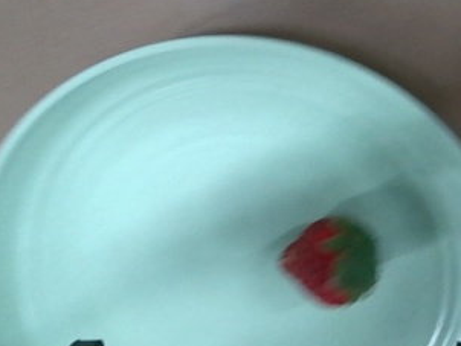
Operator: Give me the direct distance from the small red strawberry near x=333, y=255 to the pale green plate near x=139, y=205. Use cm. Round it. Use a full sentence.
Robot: The estimated distance from the pale green plate near x=139, y=205 to the small red strawberry near x=333, y=255 is 8 cm.
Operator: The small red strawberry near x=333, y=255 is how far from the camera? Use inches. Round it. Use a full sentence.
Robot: The small red strawberry near x=333, y=255 lies at roughly 8 in from the camera.
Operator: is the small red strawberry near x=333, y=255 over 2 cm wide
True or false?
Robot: true
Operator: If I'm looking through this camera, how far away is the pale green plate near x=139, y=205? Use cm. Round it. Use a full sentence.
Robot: From the viewpoint of this photo, the pale green plate near x=139, y=205 is 23 cm away.
